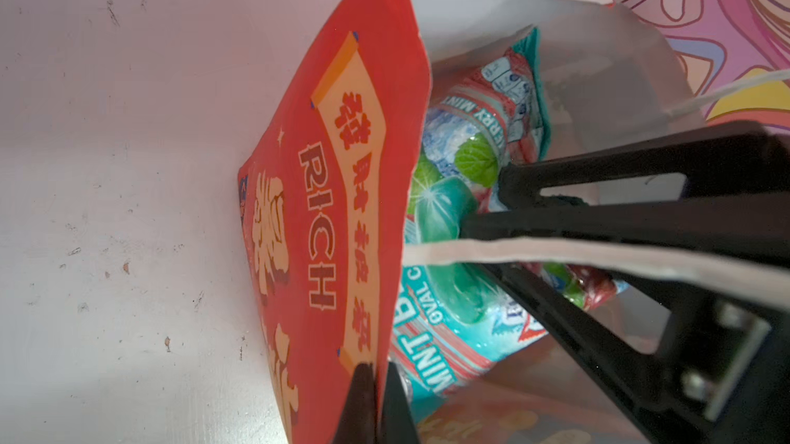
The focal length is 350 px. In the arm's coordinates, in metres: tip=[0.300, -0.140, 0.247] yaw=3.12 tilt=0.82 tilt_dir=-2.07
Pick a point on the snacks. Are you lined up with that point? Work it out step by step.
Snacks: at (450, 331)
Where the gripper would land if lowered straight down: (335, 371)
Error right in the picture ≈ 0.050 m
Error up in the picture ≈ 0.008 m
Picture right, in the arm's axes = (cos(yaw), sin(yaw)) = (cos(3.12), sin(3.12)) = (-1.000, 0.022)
Picture up, in the arm's axes = (-sin(yaw), cos(yaw)) = (-0.022, -1.000)
Move = error right × picture right + error up × picture up = 0.050 × (-1.000, 0.022) + 0.008 × (-0.022, -1.000) = (-0.050, -0.007) m
Target = tip + move = (0.300, -0.140) + (-0.050, -0.007) = (0.250, -0.147) m
Length of the move = √((-0.050)² + (-0.007)²) = 0.050 m
Lined up (within 0.02 m)? 0.050 ≥ 0.02, so no
